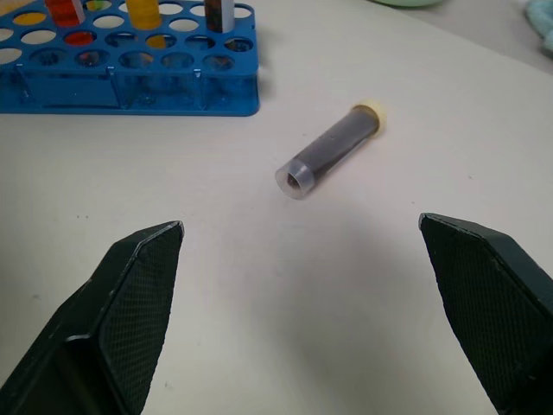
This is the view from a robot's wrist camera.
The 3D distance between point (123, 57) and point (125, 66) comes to 0.8 cm.
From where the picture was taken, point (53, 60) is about 29.3 cm away.
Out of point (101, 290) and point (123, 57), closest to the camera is point (101, 290).
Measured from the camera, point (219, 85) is 31.0 cm away.
